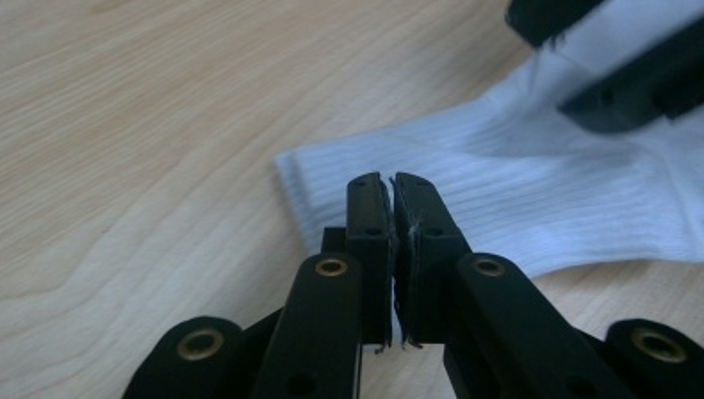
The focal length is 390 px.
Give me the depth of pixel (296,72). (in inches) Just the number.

6.7

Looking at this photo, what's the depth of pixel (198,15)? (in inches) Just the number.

7.1

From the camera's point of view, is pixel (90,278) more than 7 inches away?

No

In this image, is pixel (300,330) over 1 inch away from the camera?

Yes

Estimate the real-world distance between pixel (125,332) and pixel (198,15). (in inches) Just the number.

5.6

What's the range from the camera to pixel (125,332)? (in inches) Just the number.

5.0

